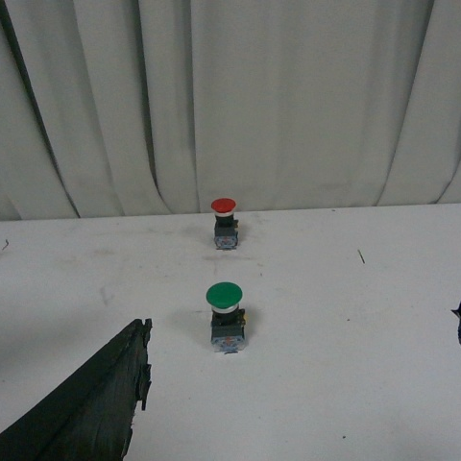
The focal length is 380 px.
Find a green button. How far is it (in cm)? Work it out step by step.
Pixel: (224, 295)
Edges: (206, 295), (241, 295)
Apparent span = 241 - 206 = 35 px
Real span: about 3.6 cm
Depth = focal length * real span / apparent span = 380 * 3.6 / 35 = 39.1 cm
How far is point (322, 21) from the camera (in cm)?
53.0
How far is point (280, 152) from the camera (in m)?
0.65
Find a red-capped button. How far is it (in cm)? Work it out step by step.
Pixel: (222, 206)
Edges: (211, 205), (235, 205)
Apparent span = 235 - 211 = 24 px
Real span: about 3.7 cm
Depth = focal length * real span / apparent span = 380 * 3.7 / 24 = 58.6 cm
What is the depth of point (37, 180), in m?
0.66
